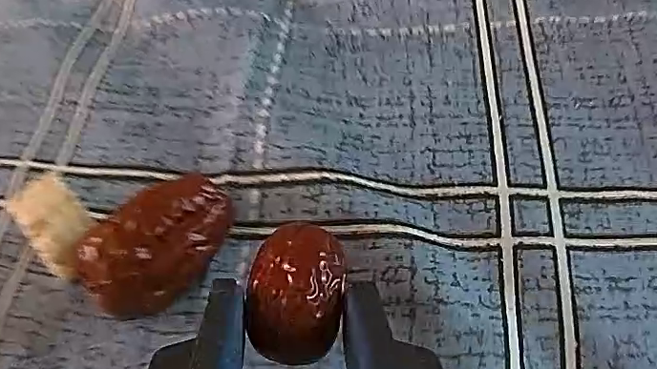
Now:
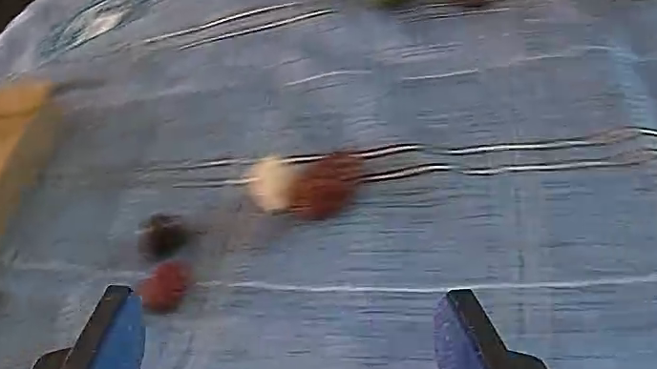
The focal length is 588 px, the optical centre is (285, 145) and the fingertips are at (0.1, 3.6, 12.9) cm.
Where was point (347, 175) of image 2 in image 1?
[191, 230]
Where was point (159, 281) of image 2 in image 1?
out of view
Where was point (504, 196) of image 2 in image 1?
[505, 306]
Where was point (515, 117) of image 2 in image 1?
[518, 129]
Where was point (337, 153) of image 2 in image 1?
[184, 175]
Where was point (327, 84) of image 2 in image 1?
[191, 29]
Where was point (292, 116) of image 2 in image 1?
[124, 85]
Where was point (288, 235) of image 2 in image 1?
[82, 336]
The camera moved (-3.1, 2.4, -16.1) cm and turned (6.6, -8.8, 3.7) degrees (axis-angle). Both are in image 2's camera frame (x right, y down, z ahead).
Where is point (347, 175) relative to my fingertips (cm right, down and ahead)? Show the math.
In image 1: (191, 230)
Lens distortion: small
With the camera's turn undone = (191, 230) rotated by (-6.6, 8.8, -3.7) degrees = (289, 302)
Disparity in y = 302 - 175 = 127 px
Pixels from centre = 302 - 145 = 157 px
Depth = (focal length * move down - pixels from centre * move ahead) / disparity = (588 * 2.4 - 157 * (-16.1)) / 127 = (1411.2 - (-2527.7)) / 127 = 3938.9 / 127 = 31.0 cm
Right of the camera = (x - centre x) * depth / focal length = (347 - 285) * 31.0 / 588 = 3.3 cm
Down from the camera = (y - centre y) * depth / focal length = (175 - 145) * 31.0 / 588 = 1.6 cm
Offset = (right, down, depth) - fingertips = (3.3, 1.6, 31.0) - (0.1, 3.6, 12.9) = (3.2, -2.0, 18.1) cm
Is that point where the fingertips would close? no
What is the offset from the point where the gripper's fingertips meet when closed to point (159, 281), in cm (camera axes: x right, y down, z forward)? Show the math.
In image 1: out of view, so can't triangulate
Estimated depth: about 29.0 cm
Right of the camera: about -6.4 cm
Down from the camera: about 7.0 cm
Offset = (right, down, depth) - fingertips = (-6.4, 7.0, 29.0) - (0.1, 3.6, 12.9) = (-6.5, 3.4, 16.1) cm
Is that point where the fingertips would close? no
